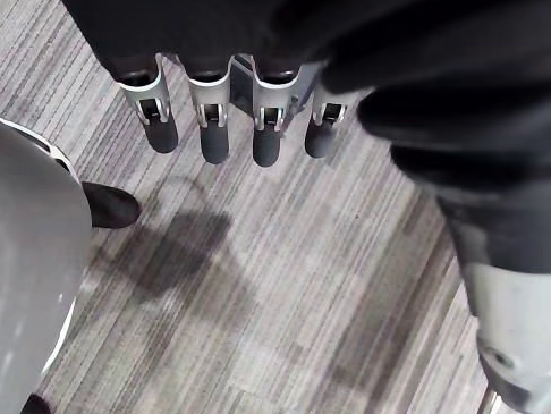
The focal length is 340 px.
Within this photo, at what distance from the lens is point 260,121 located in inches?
6.53

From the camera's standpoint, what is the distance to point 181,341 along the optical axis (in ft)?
1.852

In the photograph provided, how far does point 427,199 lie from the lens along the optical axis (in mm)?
748

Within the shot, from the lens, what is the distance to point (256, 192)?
0.618 m

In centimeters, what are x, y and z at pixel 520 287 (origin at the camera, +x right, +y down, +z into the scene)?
(5.9, 2.0, 8.6)

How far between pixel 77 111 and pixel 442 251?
0.739 m

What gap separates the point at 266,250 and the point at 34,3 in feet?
1.676

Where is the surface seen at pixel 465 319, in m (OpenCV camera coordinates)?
(0.425, 0.253, 0.784)

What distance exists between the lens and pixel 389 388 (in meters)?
0.710

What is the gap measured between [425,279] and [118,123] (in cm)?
66.4

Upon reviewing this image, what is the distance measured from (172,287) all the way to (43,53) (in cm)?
39.7

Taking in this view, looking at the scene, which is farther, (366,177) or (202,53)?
(366,177)

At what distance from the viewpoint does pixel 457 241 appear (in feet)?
0.291

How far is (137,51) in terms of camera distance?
0.285 ft

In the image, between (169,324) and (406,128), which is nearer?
(406,128)

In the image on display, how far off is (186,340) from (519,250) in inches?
22.67

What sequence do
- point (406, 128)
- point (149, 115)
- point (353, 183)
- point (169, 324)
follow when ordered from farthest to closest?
1. point (353, 183)
2. point (169, 324)
3. point (149, 115)
4. point (406, 128)

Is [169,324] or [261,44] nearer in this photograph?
[261,44]

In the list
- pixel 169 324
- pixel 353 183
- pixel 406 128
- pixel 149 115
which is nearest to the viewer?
pixel 406 128

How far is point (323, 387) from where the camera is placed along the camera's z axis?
0.656m

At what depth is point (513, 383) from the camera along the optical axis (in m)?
0.114

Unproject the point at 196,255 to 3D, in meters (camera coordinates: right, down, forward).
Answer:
(-0.135, 0.083, 0.577)

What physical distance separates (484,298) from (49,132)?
1.898ft
